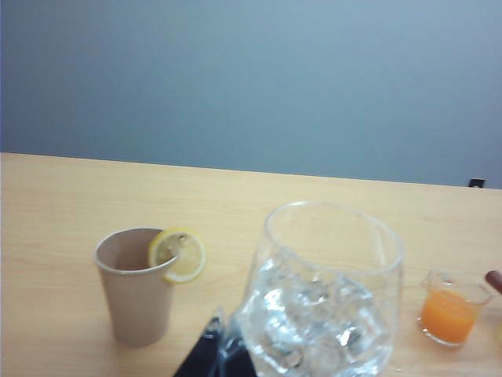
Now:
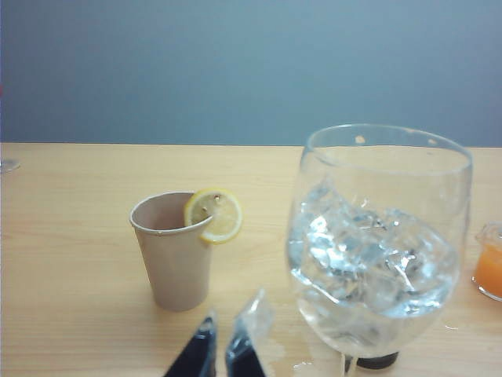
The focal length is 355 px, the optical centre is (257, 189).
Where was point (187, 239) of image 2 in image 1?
[150, 279]
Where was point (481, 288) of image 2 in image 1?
[425, 330]
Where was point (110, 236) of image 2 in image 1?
[73, 262]
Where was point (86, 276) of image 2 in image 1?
[46, 305]
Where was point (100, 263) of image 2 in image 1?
[60, 292]
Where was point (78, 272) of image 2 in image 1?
[37, 300]
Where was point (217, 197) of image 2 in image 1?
[183, 237]
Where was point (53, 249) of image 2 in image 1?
[14, 274]
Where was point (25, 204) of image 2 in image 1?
out of view
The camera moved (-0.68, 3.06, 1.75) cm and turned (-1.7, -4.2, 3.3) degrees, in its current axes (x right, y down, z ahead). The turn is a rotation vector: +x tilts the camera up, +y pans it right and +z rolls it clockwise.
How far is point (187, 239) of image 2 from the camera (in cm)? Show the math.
Match in image 1: (150, 279)
Lens distortion: small
Corrected for the turn = (150, 279) rotated by (1.7, 4.2, -3.3) degrees = (183, 271)
Disparity in y = 271 - 239 = 32 px
Pixels from centre = 271 - 189 = 82 px
Depth = (focal length × move down - pixels from centre × move ahead) / disparity = (355 × 3.06 - 82 × 1.75) / 32 = (1086.3 - 143.5) / 32 = 942.8 / 32 = 29.5 cm
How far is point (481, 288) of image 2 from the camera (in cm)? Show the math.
Match in image 1: (425, 330)
Lens distortion: small
Corrected for the turn = (425, 330) rotated by (1.7, 4.2, -3.3) degrees = (464, 312)
Disparity in y = 312 - 288 = 24 px
Pixels from centre = 312 - 189 = 123 px
Depth = (focal length × move down - pixels from centre × move ahead) / disparity = (355 × 3.06 - 123 × 1.75) / 24 = (1086.3 - 215.25) / 24 = 871.05 / 24 = 36.3 cm
